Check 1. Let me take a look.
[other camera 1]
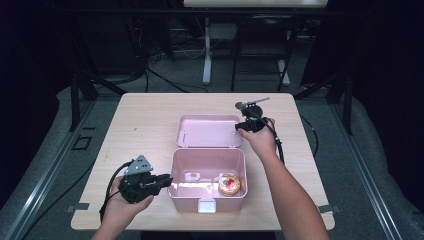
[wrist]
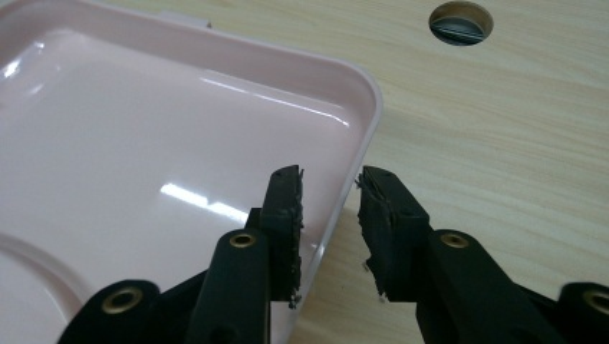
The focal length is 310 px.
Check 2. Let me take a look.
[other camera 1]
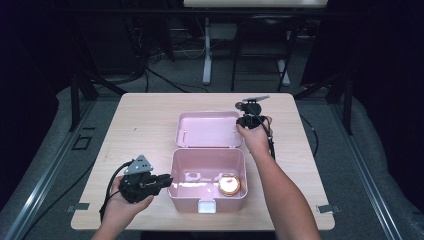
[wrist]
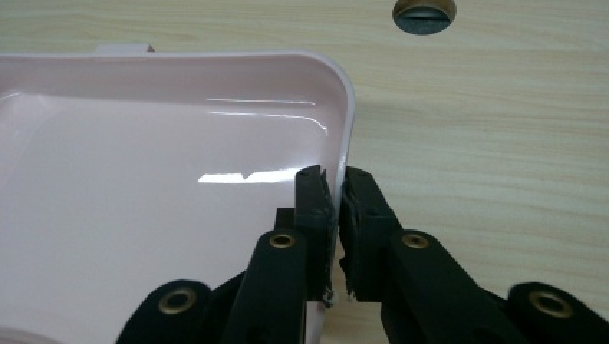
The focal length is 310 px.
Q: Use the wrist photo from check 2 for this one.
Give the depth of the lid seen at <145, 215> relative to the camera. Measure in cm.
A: In camera coordinates, the lid seen at <145, 215> has a depth of 17.9 cm.
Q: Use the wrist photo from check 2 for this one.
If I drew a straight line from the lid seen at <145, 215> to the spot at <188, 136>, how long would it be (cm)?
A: The lid seen at <145, 215> and the spot at <188, 136> sit about 5.2 cm from each other.
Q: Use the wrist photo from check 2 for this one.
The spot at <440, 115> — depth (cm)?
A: The depth of the spot at <440, 115> is 22.4 cm.
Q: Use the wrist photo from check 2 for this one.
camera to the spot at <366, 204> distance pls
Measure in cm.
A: The camera sees the spot at <366, 204> at a depth of 8.0 cm.
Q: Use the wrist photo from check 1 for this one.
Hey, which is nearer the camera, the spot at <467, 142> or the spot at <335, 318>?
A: Weighing the spot at <467, 142> against the spot at <335, 318> for camera distance, the nearer is the spot at <335, 318>.
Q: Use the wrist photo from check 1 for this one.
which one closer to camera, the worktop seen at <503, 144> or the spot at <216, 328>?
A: Between the worktop seen at <503, 144> and the spot at <216, 328>, the lens is nearest to the spot at <216, 328>.
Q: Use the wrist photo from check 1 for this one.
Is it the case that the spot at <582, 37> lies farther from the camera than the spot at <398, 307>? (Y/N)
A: Y
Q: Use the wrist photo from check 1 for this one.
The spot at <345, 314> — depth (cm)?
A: The spot at <345, 314> is at a depth of 18.8 cm.
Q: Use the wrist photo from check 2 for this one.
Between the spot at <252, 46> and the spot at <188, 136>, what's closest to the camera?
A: When the spot at <252, 46> and the spot at <188, 136> are compared by distance to the camera, the closer is the spot at <188, 136>.
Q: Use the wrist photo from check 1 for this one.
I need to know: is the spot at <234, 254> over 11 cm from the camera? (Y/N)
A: N
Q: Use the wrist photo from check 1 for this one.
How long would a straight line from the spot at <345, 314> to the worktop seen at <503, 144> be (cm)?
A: Between the spot at <345, 314> and the worktop seen at <503, 144>, the distance is 15.7 cm.
